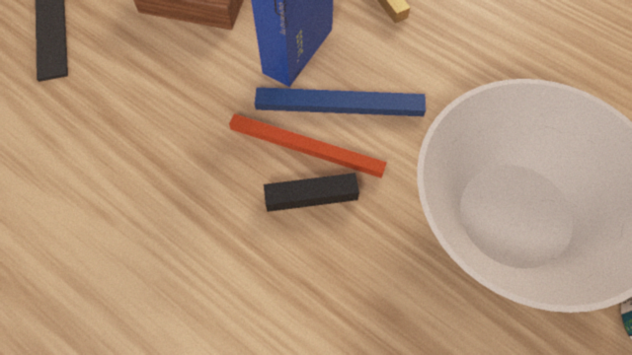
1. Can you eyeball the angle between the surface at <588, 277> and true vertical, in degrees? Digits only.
34
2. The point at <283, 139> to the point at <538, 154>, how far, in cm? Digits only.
17.9
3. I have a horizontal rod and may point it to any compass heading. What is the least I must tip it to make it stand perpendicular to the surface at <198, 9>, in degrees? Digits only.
0
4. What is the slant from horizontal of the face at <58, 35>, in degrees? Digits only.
1
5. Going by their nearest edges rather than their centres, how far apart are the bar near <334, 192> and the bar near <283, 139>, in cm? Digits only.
0.8
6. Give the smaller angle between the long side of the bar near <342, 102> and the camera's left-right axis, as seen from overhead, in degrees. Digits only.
3
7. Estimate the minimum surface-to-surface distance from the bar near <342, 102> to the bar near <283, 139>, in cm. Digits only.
1.3
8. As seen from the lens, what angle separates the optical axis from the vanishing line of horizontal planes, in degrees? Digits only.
65
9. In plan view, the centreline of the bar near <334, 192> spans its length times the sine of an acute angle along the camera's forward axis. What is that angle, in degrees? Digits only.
8
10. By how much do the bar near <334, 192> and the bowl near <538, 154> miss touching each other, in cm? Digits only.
4.9
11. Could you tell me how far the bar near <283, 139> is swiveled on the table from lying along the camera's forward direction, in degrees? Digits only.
70
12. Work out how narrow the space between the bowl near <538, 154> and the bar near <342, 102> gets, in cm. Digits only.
4.4
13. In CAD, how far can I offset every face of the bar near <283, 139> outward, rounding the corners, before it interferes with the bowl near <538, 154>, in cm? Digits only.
4.1
